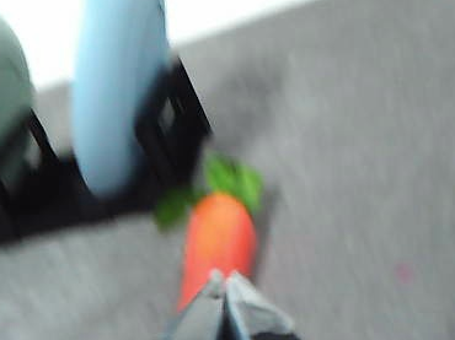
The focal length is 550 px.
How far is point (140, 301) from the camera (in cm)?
37.0
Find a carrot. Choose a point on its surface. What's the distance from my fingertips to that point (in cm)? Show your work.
Where the fingertips would meet: at (225, 290), depth ≈ 13.4 cm
Carrot: at (220, 235), depth ≈ 34.1 cm
Forward = object depth - fingertip depth = 34.1 - 13.4 = 20.7 cm
Right of the fingertips ≈ -0.3 cm
Down from the fingertips ≈ 0.6 cm
Straight-line distance = √(forward² + right² + down²) = √(20.7² + (-0.3)² + 0.6²) = 20.7 cm
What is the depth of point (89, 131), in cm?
37.7
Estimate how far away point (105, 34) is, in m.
0.356
